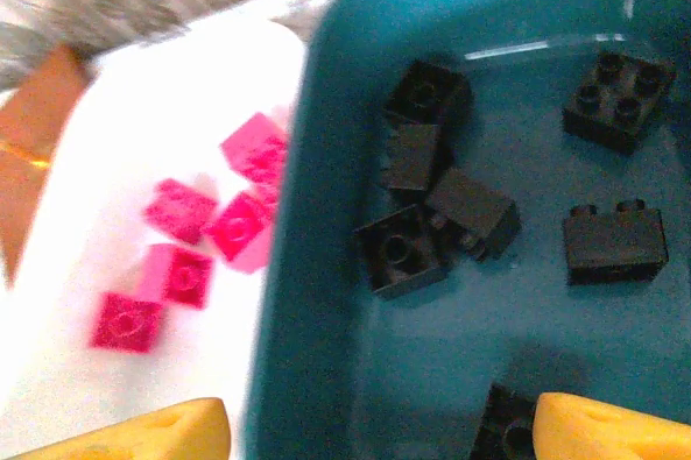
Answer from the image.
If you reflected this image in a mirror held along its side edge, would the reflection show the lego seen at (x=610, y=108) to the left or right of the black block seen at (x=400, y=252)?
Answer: left
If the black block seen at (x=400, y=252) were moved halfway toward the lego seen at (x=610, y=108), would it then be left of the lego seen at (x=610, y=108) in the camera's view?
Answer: yes
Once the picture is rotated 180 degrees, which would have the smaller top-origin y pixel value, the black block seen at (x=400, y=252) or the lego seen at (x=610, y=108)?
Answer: the black block
